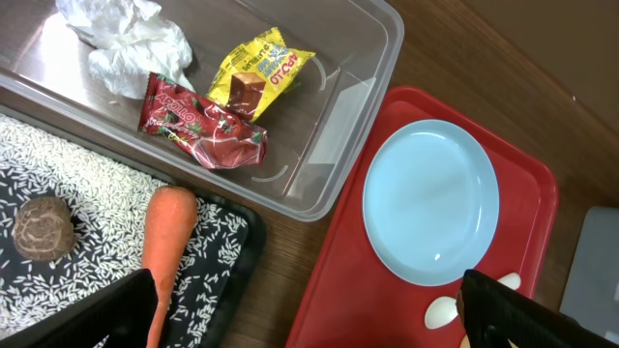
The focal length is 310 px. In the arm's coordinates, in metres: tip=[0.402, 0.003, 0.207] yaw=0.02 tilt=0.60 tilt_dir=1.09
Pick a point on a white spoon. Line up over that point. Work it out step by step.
White spoon: pixel (441, 313)
Where the gripper would land: (238, 222)
Gap right in the image ≈ 0.229 m
Gap up in the image ≈ -0.108 m
Image right, in the arm's axes = (cos(yaw), sin(yaw)) = (cos(0.02), sin(0.02)) = (1.000, 0.020)
Image up, in the arm's axes = (-sin(yaw), cos(yaw)) = (-0.020, 1.000)
Move = gap right × image right + gap up × image up = 0.229 × (1.000, 0.020) + (-0.108) × (-0.020, 1.000) = (0.231, -0.103) m
New position = tip + move = (0.402, 0.003) + (0.231, -0.103) = (0.633, -0.100) m
Distance to move = √(0.231² + (-0.103)²) = 0.253 m
Lined up before the move (within 0.02 m)? 0.253 ≥ 0.02, so no
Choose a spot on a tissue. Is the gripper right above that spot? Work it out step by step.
Tissue: pixel (138, 40)
Where the gripper would land: (238, 222)
Gap right in the image ≈ -0.085 m
Gap up in the image ≈ 0.148 m
Image right, in the arm's axes = (cos(yaw), sin(yaw)) = (cos(0.02), sin(0.02)) = (1.000, 0.020)
Image up, in the arm's axes = (-sin(yaw), cos(yaw)) = (-0.020, 1.000)
Move = gap right × image right + gap up × image up = -0.085 × (1.000, 0.020) + 0.148 × (-0.020, 1.000) = (-0.088, 0.146) m
New position = tip + move = (0.402, 0.003) + (-0.088, 0.146) = (0.314, 0.149) m
Distance to move = √((-0.088)² + 0.146²) = 0.170 m
Lined up (within 0.02 m)? 0.170 ≥ 0.02, so no
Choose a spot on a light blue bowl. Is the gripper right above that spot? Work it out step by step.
Light blue bowl: pixel (430, 189)
Where the gripper would land: (238, 222)
Gap right in the image ≈ 0.222 m
Gap up in the image ≈ 0.034 m
Image right, in the arm's axes = (cos(yaw), sin(yaw)) = (cos(0.02), sin(0.02)) = (1.000, 0.020)
Image up, in the arm's axes = (-sin(yaw), cos(yaw)) = (-0.020, 1.000)
Move = gap right × image right + gap up × image up = 0.222 × (1.000, 0.020) + 0.034 × (-0.020, 1.000) = (0.221, 0.038) m
New position = tip + move = (0.402, 0.003) + (0.221, 0.038) = (0.623, 0.041) m
Distance to move = √(0.221² + 0.038²) = 0.224 m
Lined up (within 0.02 m)? 0.224 ≥ 0.02, so no
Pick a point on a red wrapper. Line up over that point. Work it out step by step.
Red wrapper: pixel (224, 140)
Where the gripper would land: (238, 222)
Gap right in the image ≈ -0.017 m
Gap up in the image ≈ 0.071 m
Image right, in the arm's axes = (cos(yaw), sin(yaw)) = (cos(0.02), sin(0.02)) = (1.000, 0.020)
Image up, in the arm's axes = (-sin(yaw), cos(yaw)) = (-0.020, 1.000)
Move = gap right × image right + gap up × image up = -0.017 × (1.000, 0.020) + 0.071 × (-0.020, 1.000) = (-0.018, 0.071) m
New position = tip + move = (0.402, 0.003) + (-0.018, 0.071) = (0.384, 0.074) m
Distance to move = √((-0.018)² + 0.071²) = 0.073 m
Lined up before the move (within 0.02 m)? 0.073 ≥ 0.02, so no
